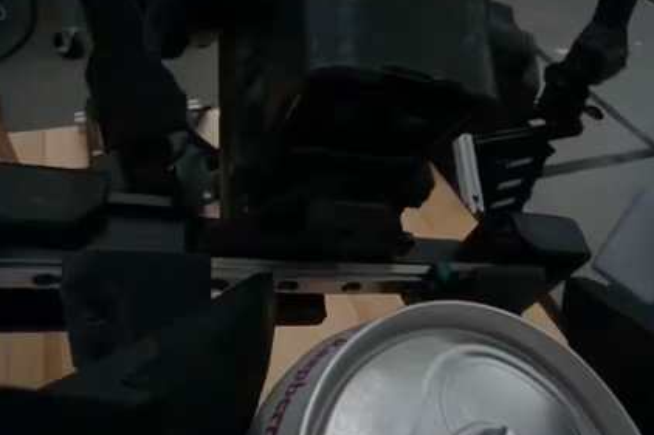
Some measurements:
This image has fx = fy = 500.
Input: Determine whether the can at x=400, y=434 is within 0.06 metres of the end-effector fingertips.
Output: Yep
